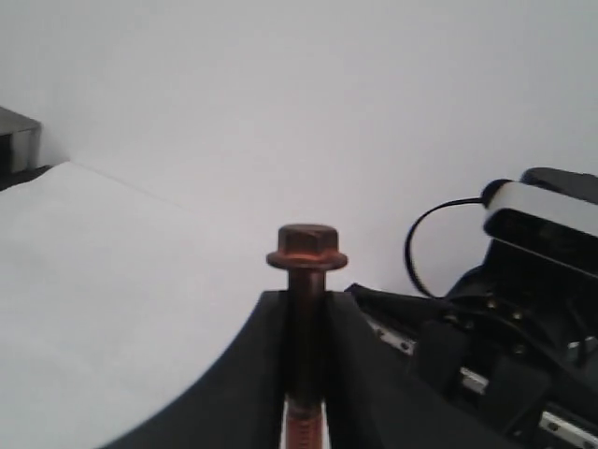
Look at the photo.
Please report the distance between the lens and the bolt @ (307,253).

It's roughly 10.7 cm from the lens.

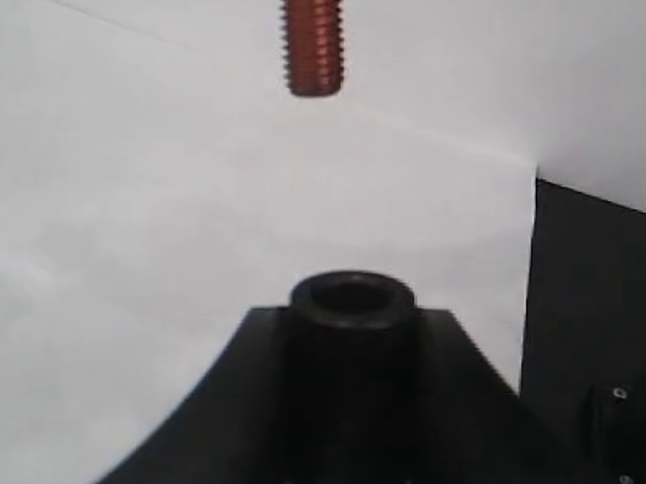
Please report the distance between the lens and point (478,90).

It's roughly 69.5 cm from the lens.

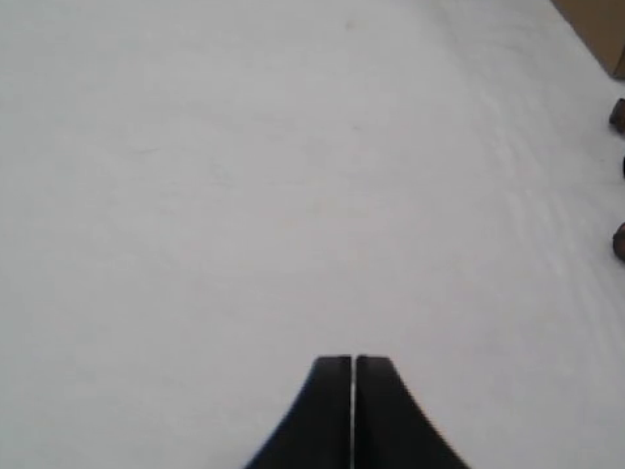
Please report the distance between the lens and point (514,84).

It's roughly 41.2 cm from the lens.

